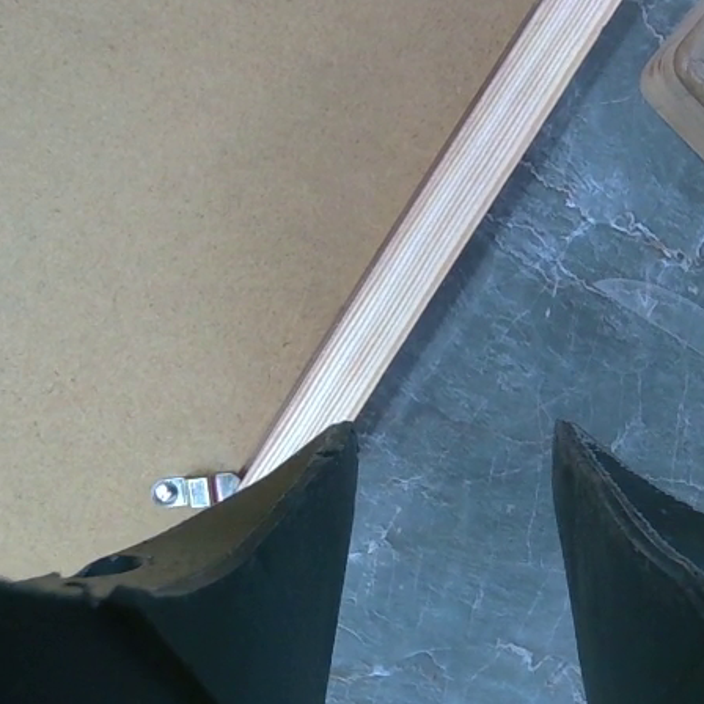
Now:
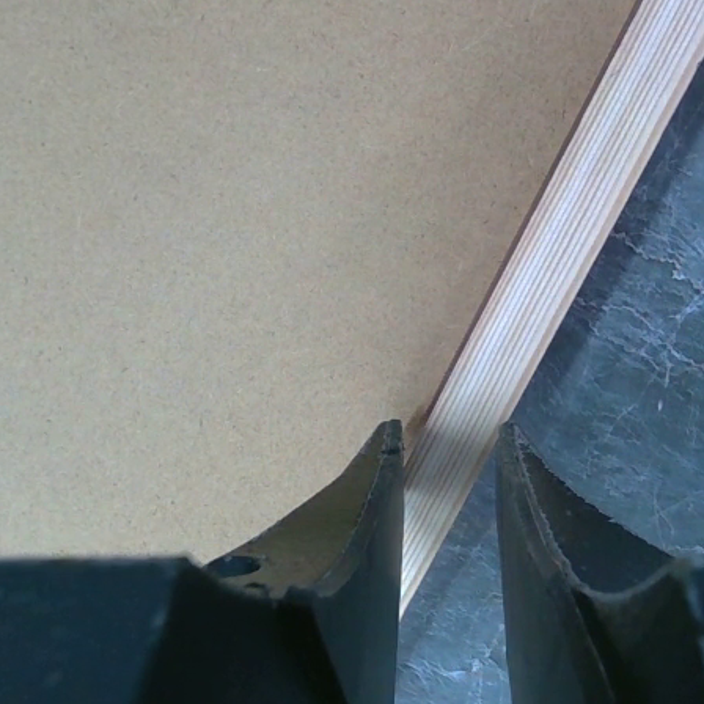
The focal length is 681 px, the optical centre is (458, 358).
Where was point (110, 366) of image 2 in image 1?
[22, 234]
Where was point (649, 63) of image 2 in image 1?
[569, 17]
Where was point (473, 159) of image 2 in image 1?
[414, 77]
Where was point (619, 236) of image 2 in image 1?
[526, 164]
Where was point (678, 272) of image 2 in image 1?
[570, 201]
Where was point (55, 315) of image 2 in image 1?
out of view
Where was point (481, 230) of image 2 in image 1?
[415, 141]
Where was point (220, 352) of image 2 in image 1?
[150, 229]
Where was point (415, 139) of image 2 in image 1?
[364, 50]
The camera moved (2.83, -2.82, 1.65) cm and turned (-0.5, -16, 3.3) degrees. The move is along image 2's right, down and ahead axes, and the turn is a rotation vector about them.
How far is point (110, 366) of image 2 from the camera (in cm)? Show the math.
Same point in image 1: (22, 234)
Lens distortion: small
With the camera's turn undone = (22, 234) rotated by (0.5, 16, -3.3) degrees = (249, 261)
Parallax in x = 249 - 110 = 139 px
Pixels from centre = 249 - 458 = -209 px
Depth = (focal length * move right - pixels from centre * move ahead) / parallax = (681 * 2.83 - (-209) * 1.65) / 139 = (1927.23 - (-344.85)) / 139 = 2272.08 / 139 = 16.3 cm
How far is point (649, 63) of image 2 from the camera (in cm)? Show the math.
Same point in image 1: (569, 17)
Lens distortion: small
With the camera's turn undone = (569, 17) rotated by (0.5, 16, -3.3) degrees = (757, -33)
Parallax in x = 757 - 649 = 108 px
Pixels from centre = 757 - 458 = 299 px
Depth = (focal length * move right - pixels from centre * move ahead) / parallax = (681 * 2.83 - 299 * 1.65) / 108 = (1927.23 - 493.35) / 108 = 1433.88 / 108 = 13.3 cm
